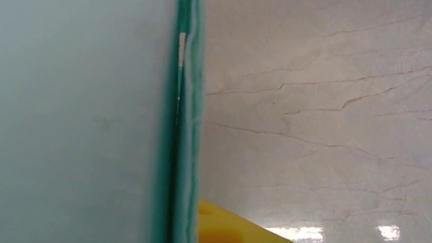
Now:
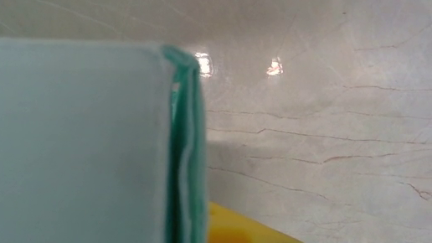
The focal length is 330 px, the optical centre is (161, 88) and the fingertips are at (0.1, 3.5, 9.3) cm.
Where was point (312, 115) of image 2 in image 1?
[311, 64]
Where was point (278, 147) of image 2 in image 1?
[300, 100]
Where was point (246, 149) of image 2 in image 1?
[277, 106]
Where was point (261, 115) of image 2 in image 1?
[276, 71]
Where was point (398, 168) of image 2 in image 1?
[408, 102]
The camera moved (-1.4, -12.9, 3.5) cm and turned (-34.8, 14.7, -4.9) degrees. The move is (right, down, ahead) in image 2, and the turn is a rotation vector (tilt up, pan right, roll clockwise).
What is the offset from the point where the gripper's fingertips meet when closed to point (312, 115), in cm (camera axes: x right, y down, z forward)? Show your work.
In image 1: (311, 64)
Lens distortion: small
Corrected for the turn = (311, 64) rotated by (34.8, -14.7, 4.9) degrees = (251, -152)
Parallax in y = -152 - 115 = -267 px
Pixels from centre = -152 - 88 = -240 px
Depth = (focal length · move down - pixels from centre · move ahead) / parallax = (330 · (-12.9) - (-240) · 3.5) / (-267) = (-4257 - (-840)) / (-267) = -3417 / (-267) = 12.8 cm
Right of the camera = (x - centre x) · depth / focal length = (312 - 161) · 12.8 / 330 = 5.9 cm
Down from the camera = (y - centre y) · depth / focal length = (115 - 88) · 12.8 / 330 = 1.0 cm
From the fingertips = (right, down, depth) - fingertips = (5.9, 1.0, 12.8) - (0.1, 3.5, 9.3) = (5.8, -2.5, 3.5) cm
If I closed now, would that point be between the fingertips? no
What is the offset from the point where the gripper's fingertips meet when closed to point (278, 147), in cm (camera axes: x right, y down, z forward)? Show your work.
In image 1: (300, 100)
Lens distortion: small
Corrected for the turn = (300, 100) rotated by (34.8, -14.7, 4.9) degrees = (228, -106)
Parallax in y = -106 - 147 = -253 px
Pixels from centre = -106 - 88 = -194 px
Depth = (focal length · move down - pixels from centre · move ahead) / parallax = (330 · (-12.9) - (-194) · 3.5) / (-253) = (-4257 - (-679)) / (-253) = -3578 / (-253) = 14.1 cm
Right of the camera = (x - centre x) · depth / focal length = (278 - 161) · 14.1 / 330 = 5.0 cm
Down from the camera = (y - centre y) · depth / focal length = (147 - 88) · 14.1 / 330 = 2.5 cm
From the fingertips = (right, down, depth) - fingertips = (5.0, 2.5, 14.1) - (0.1, 3.5, 9.3) = (4.9, -1.0, 4.8) cm
If I closed now, would that point be between the fingertips? no
